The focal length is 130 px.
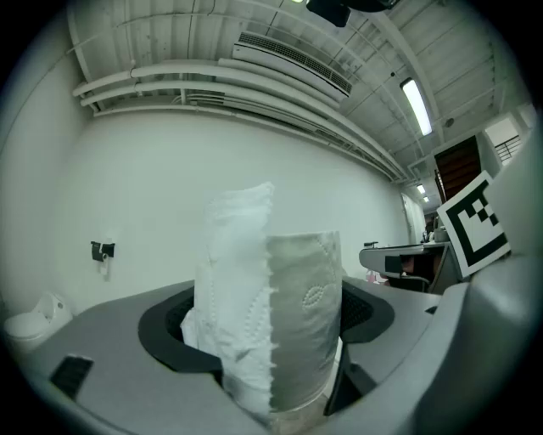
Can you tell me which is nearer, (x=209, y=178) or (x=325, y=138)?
(x=209, y=178)

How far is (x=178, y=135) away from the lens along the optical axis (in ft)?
3.304

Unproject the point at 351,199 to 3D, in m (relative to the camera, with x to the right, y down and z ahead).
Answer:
(1.190, -0.262, 1.715)

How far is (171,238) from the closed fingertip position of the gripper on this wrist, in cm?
107.1

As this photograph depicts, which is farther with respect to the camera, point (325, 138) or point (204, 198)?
point (325, 138)

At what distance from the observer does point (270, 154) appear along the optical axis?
1.343 meters

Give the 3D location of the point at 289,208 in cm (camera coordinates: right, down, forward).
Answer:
(18.2, -8.3, 127.3)

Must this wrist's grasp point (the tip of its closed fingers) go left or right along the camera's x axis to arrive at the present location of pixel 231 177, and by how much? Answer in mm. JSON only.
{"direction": "left", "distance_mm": 380}

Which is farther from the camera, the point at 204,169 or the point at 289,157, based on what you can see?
the point at 289,157

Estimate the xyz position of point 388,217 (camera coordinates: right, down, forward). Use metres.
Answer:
(2.470, 0.006, 2.165)

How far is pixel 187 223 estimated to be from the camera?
90.6 cm

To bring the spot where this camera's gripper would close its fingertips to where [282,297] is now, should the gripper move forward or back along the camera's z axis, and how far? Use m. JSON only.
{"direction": "back", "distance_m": 0.055}

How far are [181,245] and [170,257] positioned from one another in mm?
134

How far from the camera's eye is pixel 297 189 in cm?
136.6

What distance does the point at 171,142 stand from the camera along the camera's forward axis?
3.188ft

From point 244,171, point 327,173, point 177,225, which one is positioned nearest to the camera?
point 177,225

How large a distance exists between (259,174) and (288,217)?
51.7 centimetres

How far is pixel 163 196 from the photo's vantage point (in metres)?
0.867

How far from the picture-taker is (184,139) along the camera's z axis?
40.30 inches

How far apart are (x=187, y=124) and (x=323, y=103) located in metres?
1.659

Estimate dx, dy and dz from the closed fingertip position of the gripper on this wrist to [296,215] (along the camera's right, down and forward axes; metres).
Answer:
(0.245, -0.068, 1.175)

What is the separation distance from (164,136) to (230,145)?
2.356ft

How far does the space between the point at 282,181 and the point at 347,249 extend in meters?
1.176

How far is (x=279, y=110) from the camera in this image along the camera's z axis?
4.300ft

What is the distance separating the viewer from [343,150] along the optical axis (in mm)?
1801

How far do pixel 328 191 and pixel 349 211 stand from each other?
43.6 cm

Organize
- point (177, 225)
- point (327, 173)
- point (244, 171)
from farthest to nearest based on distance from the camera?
point (327, 173) > point (244, 171) > point (177, 225)
